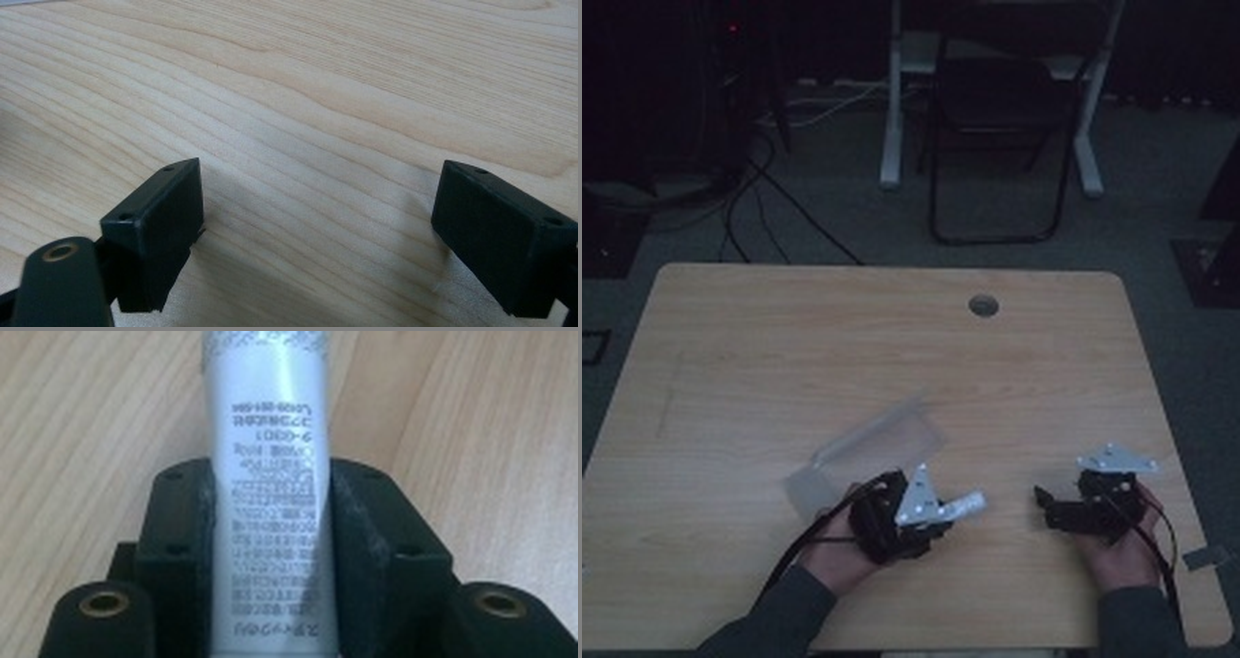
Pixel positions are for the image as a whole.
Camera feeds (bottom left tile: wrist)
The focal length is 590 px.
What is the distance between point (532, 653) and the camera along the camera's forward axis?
68mm

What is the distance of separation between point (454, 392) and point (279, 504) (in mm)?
96

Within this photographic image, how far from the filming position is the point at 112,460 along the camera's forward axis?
0.528 ft

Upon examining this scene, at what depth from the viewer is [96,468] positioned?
160 mm

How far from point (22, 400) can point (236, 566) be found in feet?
0.37

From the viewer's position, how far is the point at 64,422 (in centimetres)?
16.6

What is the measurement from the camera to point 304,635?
0.09m

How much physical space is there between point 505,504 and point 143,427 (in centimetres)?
9.9

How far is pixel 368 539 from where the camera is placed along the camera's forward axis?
84mm

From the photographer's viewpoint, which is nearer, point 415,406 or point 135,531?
point 135,531

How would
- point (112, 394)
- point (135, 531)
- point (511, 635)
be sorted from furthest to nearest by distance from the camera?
point (112, 394) > point (135, 531) > point (511, 635)

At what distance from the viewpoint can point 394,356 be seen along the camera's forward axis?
180 millimetres

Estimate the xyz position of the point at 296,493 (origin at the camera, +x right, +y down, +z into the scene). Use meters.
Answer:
(0.001, 0.000, 0.098)

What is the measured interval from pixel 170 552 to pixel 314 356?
0.167 feet

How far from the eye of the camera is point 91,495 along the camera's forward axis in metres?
0.16

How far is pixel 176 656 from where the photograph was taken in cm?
7.9

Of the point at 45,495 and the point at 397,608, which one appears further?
the point at 45,495

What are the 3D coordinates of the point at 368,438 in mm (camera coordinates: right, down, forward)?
(21, -15, 167)

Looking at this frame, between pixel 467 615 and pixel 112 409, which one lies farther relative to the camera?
pixel 112 409

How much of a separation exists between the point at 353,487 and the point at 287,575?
0.057 feet

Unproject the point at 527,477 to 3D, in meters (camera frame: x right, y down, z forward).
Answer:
(0.061, -0.005, 0.162)

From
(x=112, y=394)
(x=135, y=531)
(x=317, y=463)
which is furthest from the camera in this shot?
(x=112, y=394)

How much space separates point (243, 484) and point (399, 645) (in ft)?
0.12
